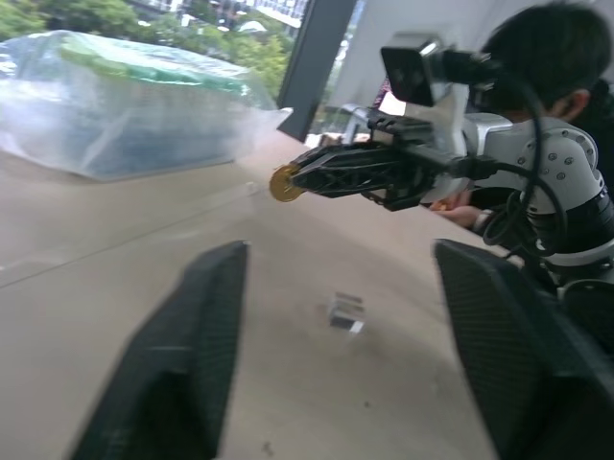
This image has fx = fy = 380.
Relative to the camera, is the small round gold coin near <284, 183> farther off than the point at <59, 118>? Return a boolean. False
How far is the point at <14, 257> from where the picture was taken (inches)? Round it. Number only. 10
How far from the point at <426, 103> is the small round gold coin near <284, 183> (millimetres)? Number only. 113
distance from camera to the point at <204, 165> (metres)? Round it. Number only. 0.52
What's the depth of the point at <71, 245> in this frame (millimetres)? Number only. 299
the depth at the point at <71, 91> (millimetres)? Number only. 356
